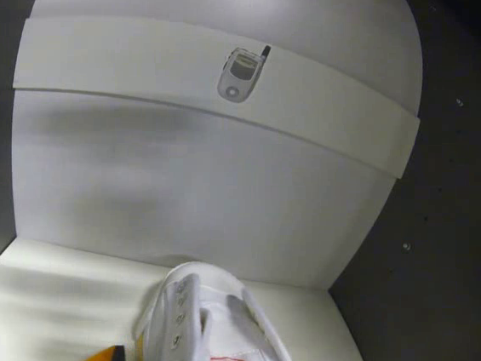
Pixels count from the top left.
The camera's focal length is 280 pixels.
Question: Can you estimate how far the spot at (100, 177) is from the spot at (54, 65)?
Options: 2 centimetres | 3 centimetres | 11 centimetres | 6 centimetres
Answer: 11 centimetres

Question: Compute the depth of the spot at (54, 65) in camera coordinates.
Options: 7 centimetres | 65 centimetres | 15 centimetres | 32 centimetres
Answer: 15 centimetres

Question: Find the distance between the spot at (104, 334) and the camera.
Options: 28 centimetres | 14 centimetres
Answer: 14 centimetres

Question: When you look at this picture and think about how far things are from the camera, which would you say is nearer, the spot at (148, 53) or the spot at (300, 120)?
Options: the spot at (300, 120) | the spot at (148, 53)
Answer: the spot at (148, 53)

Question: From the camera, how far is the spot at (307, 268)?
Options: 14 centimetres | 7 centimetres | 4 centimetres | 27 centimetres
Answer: 27 centimetres

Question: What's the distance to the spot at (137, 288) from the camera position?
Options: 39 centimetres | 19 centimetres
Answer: 19 centimetres

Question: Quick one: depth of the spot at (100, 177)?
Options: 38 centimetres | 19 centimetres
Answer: 19 centimetres

